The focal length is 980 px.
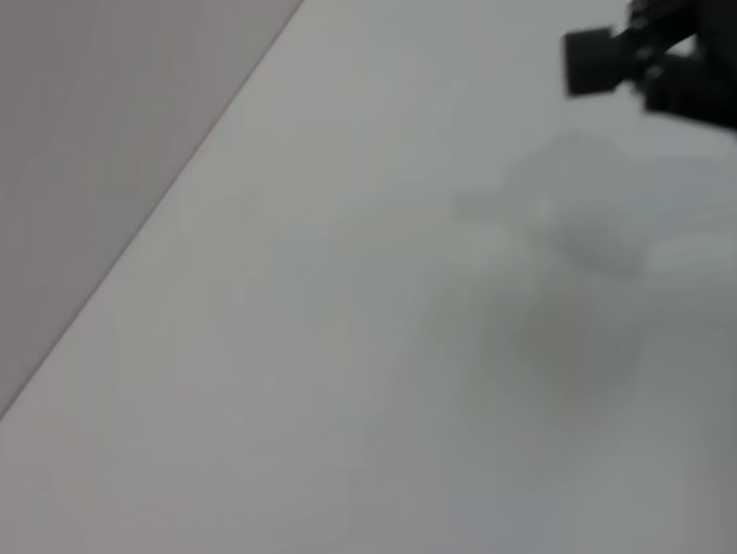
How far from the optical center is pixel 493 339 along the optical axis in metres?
0.458

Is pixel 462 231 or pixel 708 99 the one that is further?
pixel 462 231

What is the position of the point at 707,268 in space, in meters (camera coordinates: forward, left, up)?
(0.471, -0.160, 0.004)

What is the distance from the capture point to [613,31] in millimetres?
377

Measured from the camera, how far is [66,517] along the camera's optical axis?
16.52 inches

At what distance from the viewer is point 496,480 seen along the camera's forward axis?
41.3cm

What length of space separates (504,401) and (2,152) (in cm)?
24.2

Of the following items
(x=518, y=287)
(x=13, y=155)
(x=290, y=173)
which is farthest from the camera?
(x=290, y=173)

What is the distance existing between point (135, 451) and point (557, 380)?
0.190m

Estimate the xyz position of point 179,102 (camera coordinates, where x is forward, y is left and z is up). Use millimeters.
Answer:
(528, 103, 95)

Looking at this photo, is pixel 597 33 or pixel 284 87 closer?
pixel 597 33

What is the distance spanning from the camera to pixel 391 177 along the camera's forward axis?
52.9 cm

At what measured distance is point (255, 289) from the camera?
0.491 meters

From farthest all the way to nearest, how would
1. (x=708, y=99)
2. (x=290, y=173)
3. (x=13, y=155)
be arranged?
(x=290, y=173) > (x=13, y=155) > (x=708, y=99)

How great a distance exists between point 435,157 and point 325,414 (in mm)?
168

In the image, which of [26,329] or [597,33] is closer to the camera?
[597,33]

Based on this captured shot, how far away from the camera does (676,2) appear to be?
37.5cm

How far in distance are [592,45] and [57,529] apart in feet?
0.967

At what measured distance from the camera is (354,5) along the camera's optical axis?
2.064 feet

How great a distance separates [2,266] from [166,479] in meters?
0.118

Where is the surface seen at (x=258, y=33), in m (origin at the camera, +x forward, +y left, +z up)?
(0.588, 0.066, 0.147)

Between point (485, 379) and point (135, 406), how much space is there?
0.161m

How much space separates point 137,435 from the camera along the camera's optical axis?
0.443 metres
